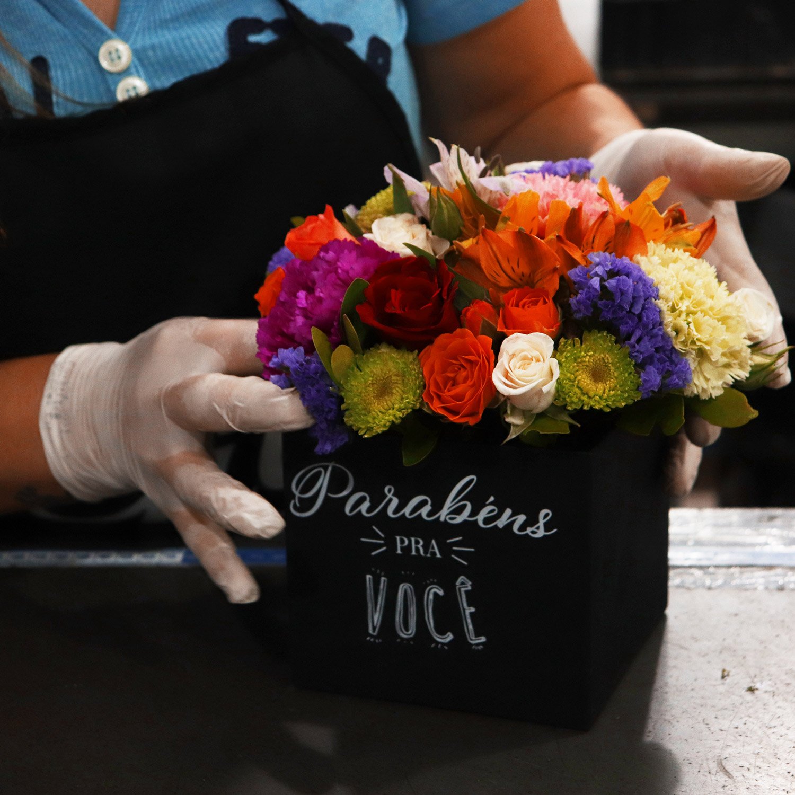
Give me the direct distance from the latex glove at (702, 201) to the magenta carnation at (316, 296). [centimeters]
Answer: 24.0 centimeters
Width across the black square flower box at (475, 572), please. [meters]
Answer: 0.119 meters
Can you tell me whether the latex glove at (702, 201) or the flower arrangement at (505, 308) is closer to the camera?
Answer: the flower arrangement
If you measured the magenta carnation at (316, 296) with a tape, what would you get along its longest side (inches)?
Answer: 2.6 inches
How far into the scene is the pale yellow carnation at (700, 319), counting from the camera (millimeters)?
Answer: 564 millimeters
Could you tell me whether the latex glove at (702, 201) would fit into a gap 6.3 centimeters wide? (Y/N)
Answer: N
